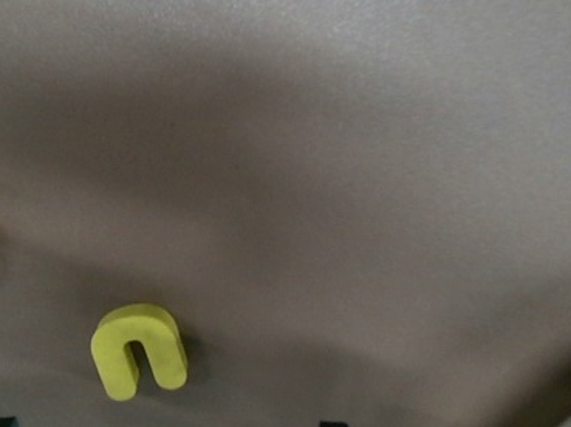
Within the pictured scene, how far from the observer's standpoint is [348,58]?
5.91 inches

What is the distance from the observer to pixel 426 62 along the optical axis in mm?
153

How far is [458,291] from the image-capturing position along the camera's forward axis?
170 mm

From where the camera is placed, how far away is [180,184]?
0.505 ft

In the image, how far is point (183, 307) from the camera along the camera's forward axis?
164 mm

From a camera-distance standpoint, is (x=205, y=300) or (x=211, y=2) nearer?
(x=211, y=2)

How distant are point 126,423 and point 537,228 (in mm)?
128

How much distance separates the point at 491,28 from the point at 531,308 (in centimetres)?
7.7

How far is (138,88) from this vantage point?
146 millimetres

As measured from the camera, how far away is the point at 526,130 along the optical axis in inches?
6.31

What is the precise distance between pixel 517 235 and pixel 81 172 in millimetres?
117

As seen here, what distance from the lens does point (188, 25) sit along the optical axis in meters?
0.143

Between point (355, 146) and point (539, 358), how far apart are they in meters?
0.083

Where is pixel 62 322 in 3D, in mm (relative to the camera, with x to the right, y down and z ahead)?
(-62, 31, 161)

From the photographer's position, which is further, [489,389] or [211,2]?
[489,389]

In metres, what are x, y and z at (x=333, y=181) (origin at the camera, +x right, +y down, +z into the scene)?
(0.012, -0.008, 0.158)

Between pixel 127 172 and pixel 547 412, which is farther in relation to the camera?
pixel 547 412

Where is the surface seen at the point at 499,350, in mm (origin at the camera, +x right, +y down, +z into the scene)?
(60, 39, 176)

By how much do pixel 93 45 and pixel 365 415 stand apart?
0.128 metres

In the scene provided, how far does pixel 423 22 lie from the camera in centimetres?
15.0
